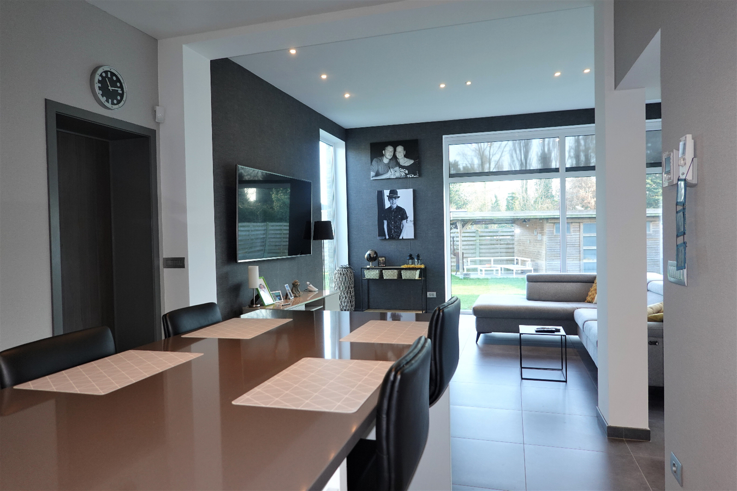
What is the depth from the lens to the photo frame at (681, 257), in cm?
183.6
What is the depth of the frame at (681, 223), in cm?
178.6
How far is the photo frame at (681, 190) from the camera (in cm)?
182.3
